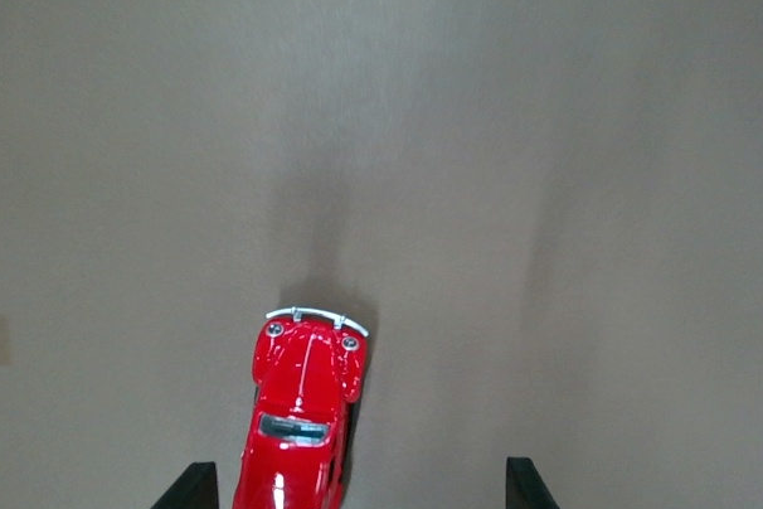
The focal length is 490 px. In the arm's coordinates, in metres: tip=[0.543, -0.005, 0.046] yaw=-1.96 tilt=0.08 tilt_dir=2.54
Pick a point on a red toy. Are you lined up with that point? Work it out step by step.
Red toy: pixel (309, 362)
Spot straight below the gripper: (374, 404)
Gap right in the image ≈ -0.023 m
Gap up in the image ≈ 0.028 m
Image right, in the arm's axes = (cos(yaw), sin(yaw)) = (cos(-1.96), sin(-1.96)) = (-0.379, -0.925)
Image up, in the arm's axes = (-sin(yaw), cos(yaw)) = (0.925, -0.379)
Move = gap right * image right + gap up * image up = -0.023 * (-0.379, -0.925) + 0.028 * (0.925, -0.379) = (0.035, 0.011) m
Goal = tip + move = (0.543, -0.005) + (0.035, 0.011) = (0.578, 0.006) m
Distance to move = sqrt(0.035^2 + 0.011^2) = 0.037 m
Lined up (within 0.02 m)? 0.037 >= 0.02, so no
